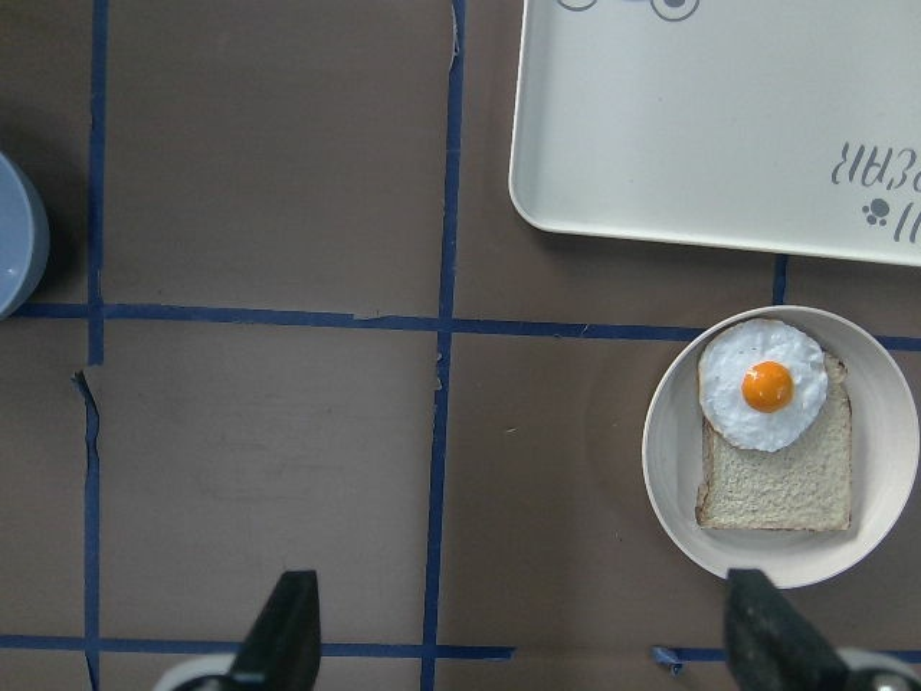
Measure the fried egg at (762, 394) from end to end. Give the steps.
True size ≈ 8.9 cm
Opposite edges: (762, 320), (762, 449)
Size in the image = 449 - 320 = 129 px
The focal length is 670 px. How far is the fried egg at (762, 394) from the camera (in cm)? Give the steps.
Depth = focal length × true size / size in the image = 670 × 8.9 / 129 = 46.2 cm
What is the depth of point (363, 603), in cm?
48.0
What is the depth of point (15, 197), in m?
0.433
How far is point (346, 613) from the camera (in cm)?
48.0
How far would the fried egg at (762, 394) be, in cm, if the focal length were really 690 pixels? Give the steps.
Depth = focal length × true size / size in the image = 690 × 8.9 / 129 = 47.6 cm
